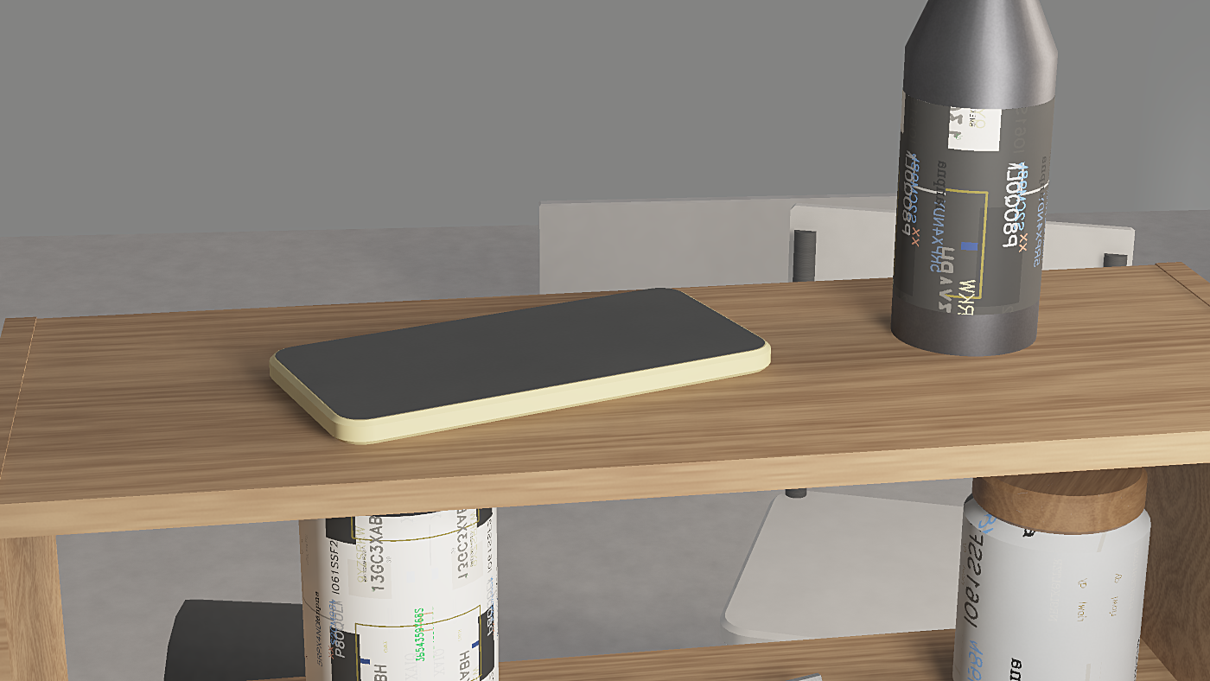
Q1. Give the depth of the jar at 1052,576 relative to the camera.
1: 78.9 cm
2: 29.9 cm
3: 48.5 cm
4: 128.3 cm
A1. 1: 78.9 cm

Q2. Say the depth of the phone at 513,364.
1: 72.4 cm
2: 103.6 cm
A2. 1: 72.4 cm

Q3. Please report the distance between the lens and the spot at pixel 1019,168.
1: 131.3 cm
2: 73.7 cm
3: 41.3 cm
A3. 2: 73.7 cm

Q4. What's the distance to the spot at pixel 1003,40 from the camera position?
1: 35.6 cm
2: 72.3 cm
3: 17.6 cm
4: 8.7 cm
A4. 2: 72.3 cm

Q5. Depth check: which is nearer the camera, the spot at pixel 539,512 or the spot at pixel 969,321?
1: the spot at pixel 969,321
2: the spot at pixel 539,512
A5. 1: the spot at pixel 969,321

